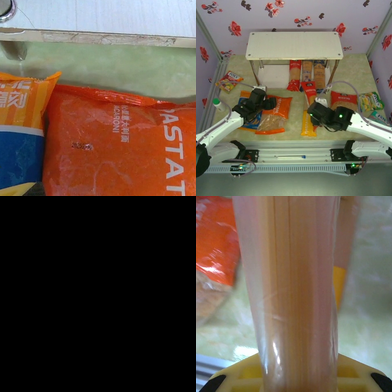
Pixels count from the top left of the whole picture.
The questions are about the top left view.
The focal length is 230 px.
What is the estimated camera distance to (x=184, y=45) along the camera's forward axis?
0.691 feet

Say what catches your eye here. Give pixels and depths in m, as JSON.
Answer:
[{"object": "orange bag", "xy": [130, 163], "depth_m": 0.167}]

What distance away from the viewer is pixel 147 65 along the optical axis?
261mm

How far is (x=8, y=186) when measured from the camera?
159mm

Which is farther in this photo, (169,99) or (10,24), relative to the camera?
(169,99)

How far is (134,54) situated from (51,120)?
12.9 cm

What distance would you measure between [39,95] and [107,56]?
0.104m

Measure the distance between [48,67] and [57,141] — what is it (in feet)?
0.315

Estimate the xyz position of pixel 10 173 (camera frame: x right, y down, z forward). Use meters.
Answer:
(-0.061, 0.053, 0.162)

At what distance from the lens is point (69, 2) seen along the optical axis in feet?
0.658

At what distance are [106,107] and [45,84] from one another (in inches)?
2.12

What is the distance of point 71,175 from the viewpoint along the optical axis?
16.8cm

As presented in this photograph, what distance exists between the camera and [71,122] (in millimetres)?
188

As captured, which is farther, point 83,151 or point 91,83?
point 91,83

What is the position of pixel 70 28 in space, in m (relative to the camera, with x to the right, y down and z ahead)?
(-0.022, -0.056, 0.191)

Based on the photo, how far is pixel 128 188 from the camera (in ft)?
0.522

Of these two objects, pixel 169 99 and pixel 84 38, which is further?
pixel 169 99

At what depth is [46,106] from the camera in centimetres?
19.0
